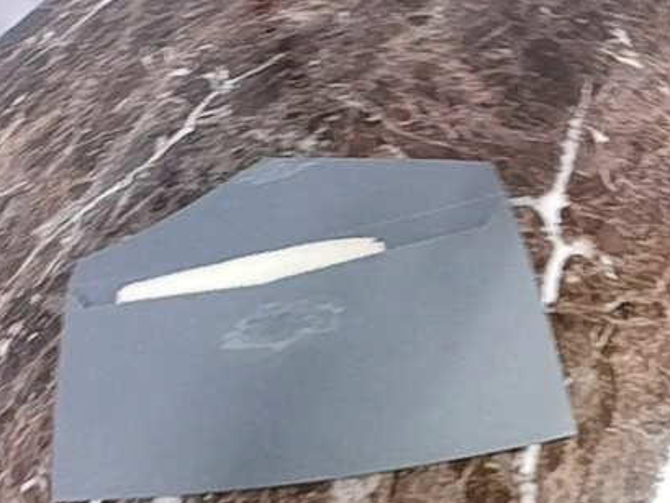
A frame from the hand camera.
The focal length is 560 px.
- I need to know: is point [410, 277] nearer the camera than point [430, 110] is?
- yes
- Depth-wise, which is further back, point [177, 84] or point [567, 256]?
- Point [177, 84], I'd say.
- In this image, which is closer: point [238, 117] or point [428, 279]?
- Pretty sure it's point [428, 279].
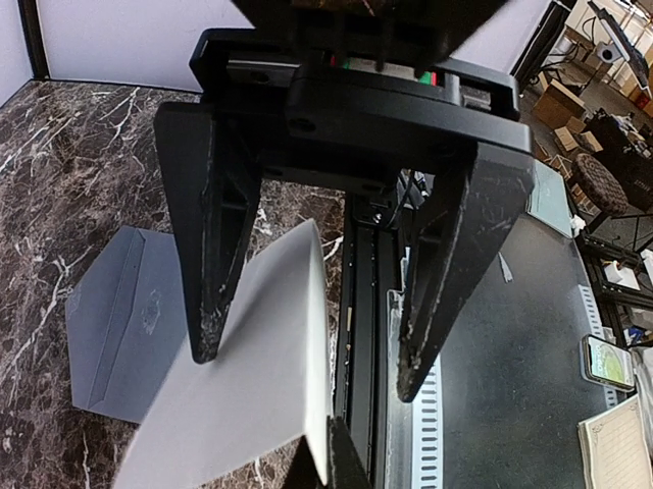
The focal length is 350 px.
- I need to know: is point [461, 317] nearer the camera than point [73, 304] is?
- no
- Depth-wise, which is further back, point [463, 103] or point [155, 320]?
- Point [155, 320], I'd say.
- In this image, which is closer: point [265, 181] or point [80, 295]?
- Pretty sure it's point [80, 295].
